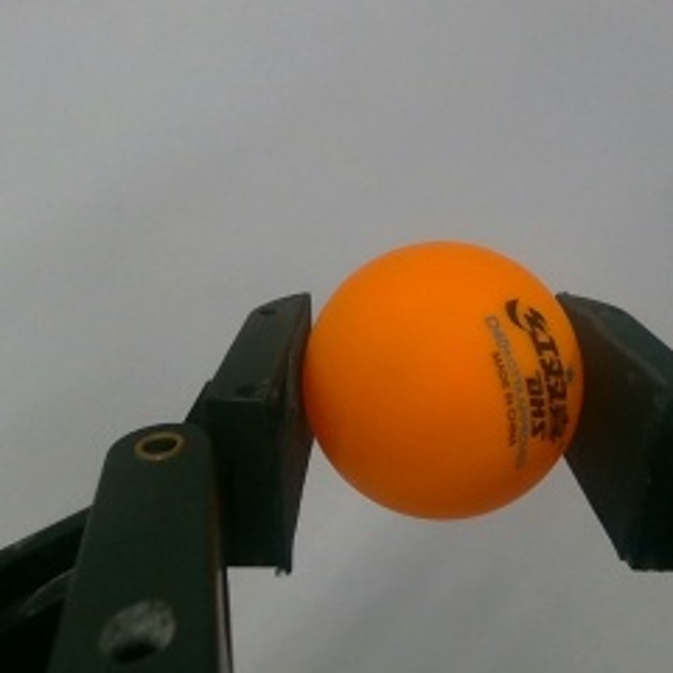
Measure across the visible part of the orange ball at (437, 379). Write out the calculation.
True size ~ 4.1 cm
Opposite edges: (304, 379), (581, 379)
Apparent size = 581 - 304 = 277 px
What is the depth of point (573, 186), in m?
0.260
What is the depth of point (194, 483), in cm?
6.6
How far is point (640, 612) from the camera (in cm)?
18.4
